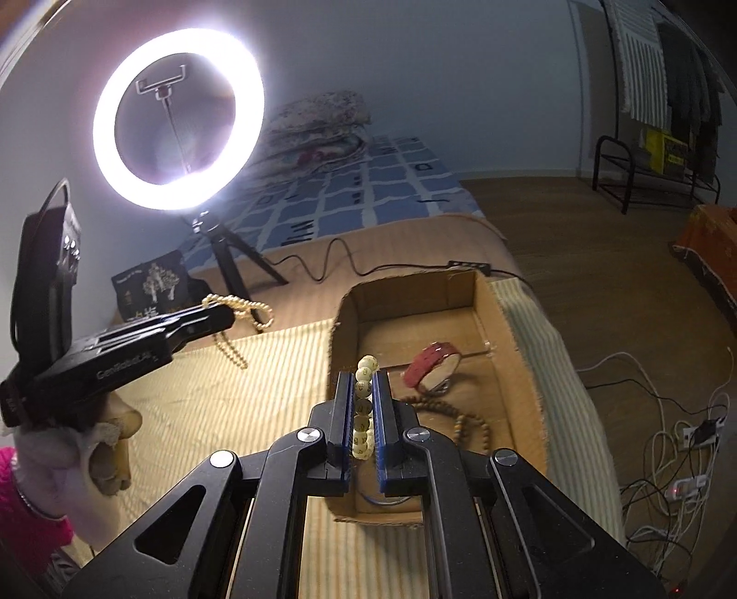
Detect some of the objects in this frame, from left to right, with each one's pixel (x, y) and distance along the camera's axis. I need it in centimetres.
1. black tripod: [221, 239], 38.0 cm
2. folded floral blanket: [326, 132], 92.8 cm
3. cardboard box: [391, 320], 36.7 cm
4. red strap watch: [429, 372], 24.9 cm

